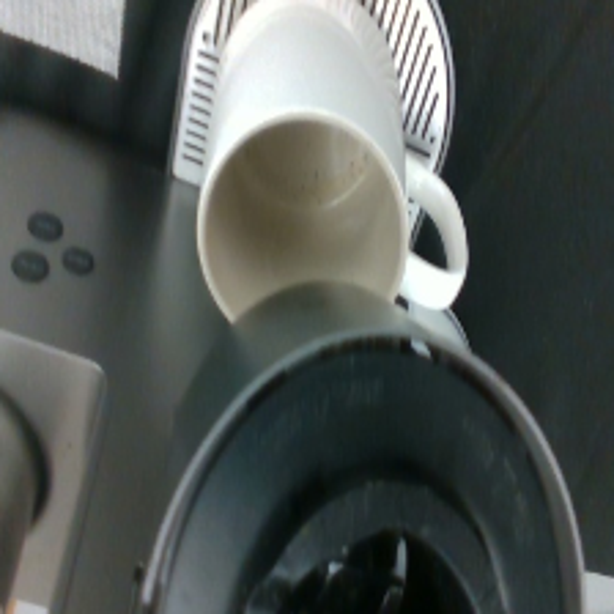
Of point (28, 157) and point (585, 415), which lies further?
point (585, 415)

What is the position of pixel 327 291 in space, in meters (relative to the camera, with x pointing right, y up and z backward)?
(0.003, 0.003, -0.189)

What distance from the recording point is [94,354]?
308 mm

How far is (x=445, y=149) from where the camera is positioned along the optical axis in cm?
38.3

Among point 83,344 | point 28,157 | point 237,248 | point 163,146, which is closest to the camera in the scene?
point 83,344

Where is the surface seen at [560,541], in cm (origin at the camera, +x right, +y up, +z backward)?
(6.1, -3.9, -16.9)

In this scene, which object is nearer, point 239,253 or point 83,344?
point 83,344

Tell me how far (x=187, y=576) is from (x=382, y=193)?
223mm

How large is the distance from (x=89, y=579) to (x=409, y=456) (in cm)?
14.7

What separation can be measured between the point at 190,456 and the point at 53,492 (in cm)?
21.2

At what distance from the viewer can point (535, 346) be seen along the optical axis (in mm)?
473

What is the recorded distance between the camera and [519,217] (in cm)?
42.8

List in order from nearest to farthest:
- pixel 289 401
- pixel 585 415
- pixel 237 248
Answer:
pixel 289 401
pixel 237 248
pixel 585 415

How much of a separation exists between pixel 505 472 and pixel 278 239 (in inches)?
8.75

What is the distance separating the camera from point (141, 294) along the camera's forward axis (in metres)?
0.337

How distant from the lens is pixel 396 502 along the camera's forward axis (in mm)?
155

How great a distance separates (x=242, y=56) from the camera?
1.074ft

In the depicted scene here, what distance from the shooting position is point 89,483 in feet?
0.899

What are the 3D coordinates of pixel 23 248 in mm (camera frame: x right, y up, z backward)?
(-142, 19, -329)

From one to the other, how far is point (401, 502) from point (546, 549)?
0.136 ft

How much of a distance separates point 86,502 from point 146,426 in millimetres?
36

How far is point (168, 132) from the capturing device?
1.314ft

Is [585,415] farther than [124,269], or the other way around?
[585,415]
